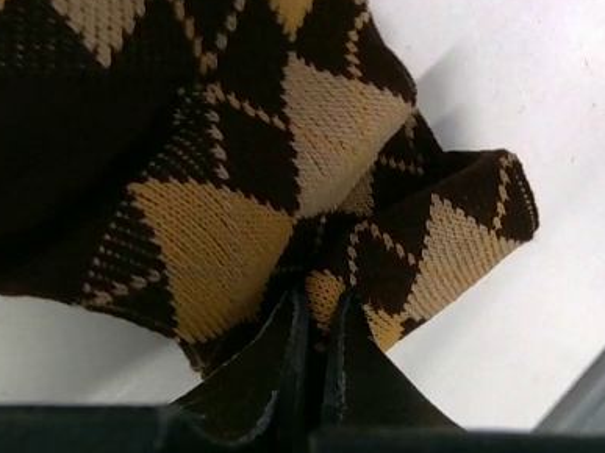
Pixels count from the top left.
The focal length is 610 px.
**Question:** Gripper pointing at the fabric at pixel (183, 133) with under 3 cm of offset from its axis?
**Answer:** no

